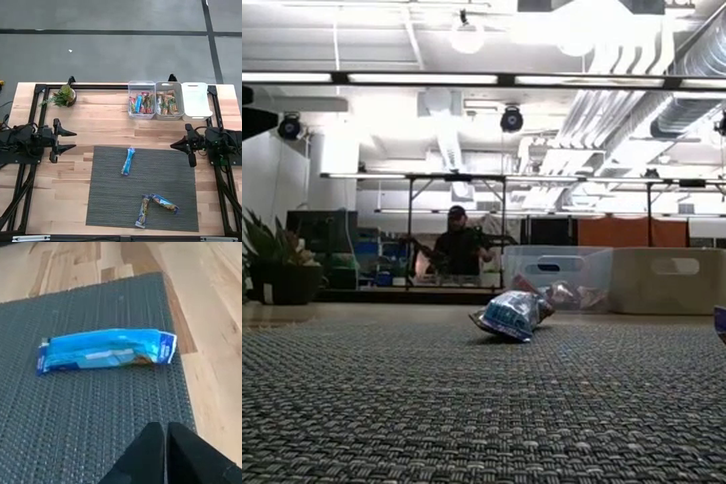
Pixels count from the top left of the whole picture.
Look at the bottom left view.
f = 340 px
<question>How wide is the blue bar at x=107, y=350 where the fingers would close on it?</question>
<answer>3.5 cm</answer>
<question>What's the camera depth reading for the blue bar at x=107, y=350?</question>
<answer>30.2 cm</answer>
